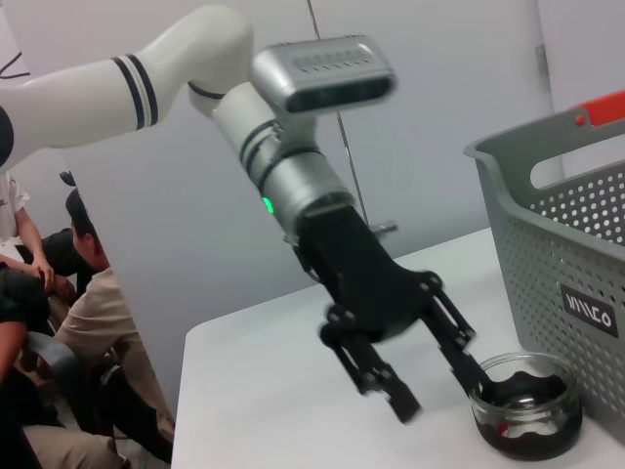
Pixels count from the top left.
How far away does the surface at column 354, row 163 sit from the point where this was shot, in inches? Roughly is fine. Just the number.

35

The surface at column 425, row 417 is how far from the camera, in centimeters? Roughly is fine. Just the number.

50

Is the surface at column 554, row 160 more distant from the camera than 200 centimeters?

no

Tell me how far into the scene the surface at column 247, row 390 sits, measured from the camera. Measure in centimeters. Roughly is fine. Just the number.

62

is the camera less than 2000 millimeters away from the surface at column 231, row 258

yes

